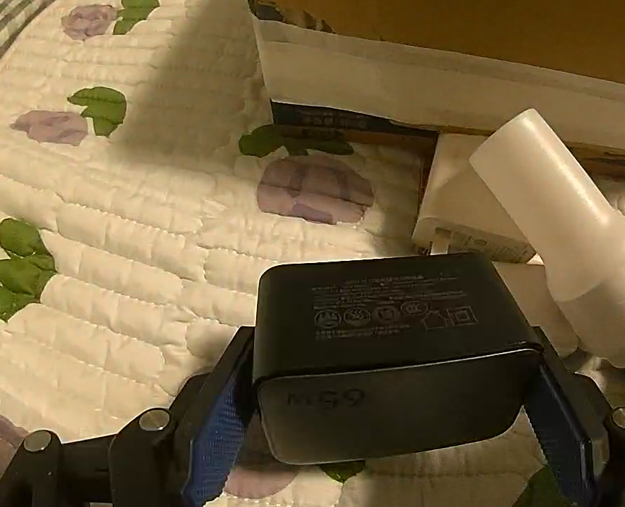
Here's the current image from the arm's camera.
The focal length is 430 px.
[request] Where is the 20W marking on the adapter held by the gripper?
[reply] It's marked 65W, not 20W.
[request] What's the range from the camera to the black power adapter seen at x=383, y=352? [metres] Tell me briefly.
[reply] About 0.091 m.
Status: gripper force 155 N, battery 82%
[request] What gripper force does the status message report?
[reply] 155 N
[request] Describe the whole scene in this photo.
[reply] A gripper is holding a dark power adapter above a quilted cover with a pattern of purple flowers and green leaves. To the right are some white objects, including a smooth one with a narrower cylindrical end, and a cardboard box is at the top.
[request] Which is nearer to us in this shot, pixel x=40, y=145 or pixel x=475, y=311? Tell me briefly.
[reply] Pixel x=475, y=311, by the look of it.
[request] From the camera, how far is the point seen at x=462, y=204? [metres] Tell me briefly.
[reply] That's 0.159 m.
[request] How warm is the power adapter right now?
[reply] The photo can't show how warm the adapter is.
